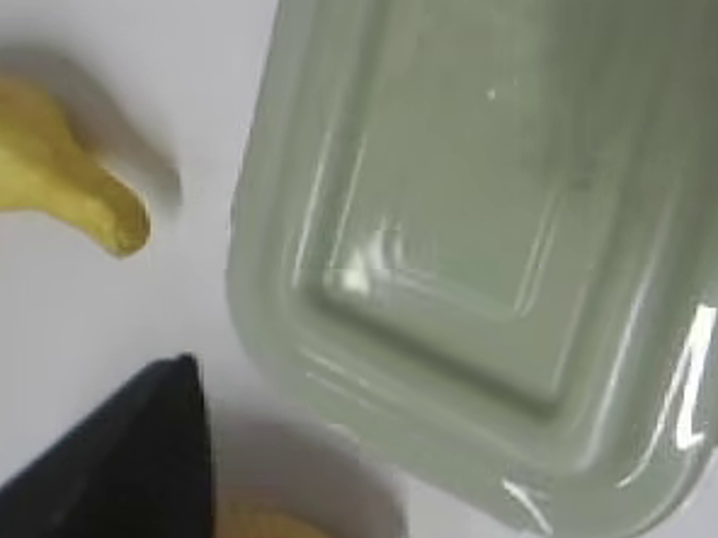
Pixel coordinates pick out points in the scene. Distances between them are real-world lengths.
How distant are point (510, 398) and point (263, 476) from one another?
0.125 metres

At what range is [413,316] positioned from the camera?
0.677ft

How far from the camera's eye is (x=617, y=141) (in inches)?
7.07

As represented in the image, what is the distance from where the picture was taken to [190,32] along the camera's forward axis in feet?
0.973

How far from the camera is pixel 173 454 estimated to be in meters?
0.110

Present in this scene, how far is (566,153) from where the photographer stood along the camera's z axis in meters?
0.185

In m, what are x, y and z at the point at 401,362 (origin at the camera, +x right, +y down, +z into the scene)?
(0.007, 0.016, 0.209)

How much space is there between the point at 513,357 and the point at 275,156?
58 millimetres

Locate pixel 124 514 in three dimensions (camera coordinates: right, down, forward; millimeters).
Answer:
(-18, 19, 100)

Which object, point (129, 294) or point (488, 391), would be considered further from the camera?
point (129, 294)

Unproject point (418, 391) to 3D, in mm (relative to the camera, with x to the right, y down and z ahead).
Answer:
(10, 21, 208)

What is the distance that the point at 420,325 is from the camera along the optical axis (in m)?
0.206

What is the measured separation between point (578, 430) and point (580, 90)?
5.5 centimetres

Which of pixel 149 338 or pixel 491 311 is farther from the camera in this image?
pixel 149 338

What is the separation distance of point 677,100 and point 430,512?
141 mm

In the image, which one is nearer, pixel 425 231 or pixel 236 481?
pixel 425 231

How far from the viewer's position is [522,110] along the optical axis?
188mm

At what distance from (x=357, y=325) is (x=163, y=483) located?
0.351 ft

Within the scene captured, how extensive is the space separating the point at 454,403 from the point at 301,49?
68 millimetres

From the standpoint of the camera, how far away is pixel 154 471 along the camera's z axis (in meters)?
0.106

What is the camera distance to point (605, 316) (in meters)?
0.186
